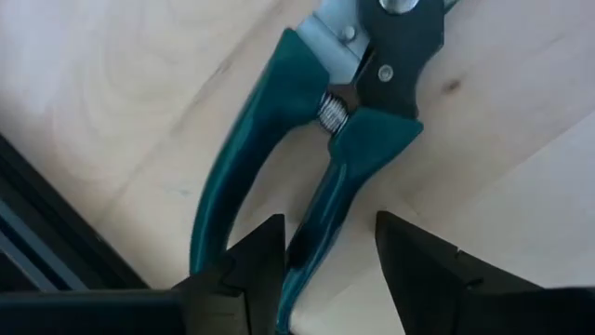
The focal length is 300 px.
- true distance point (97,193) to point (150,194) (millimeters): 27
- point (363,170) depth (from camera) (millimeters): 92
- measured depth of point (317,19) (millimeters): 83
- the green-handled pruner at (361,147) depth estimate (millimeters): 89
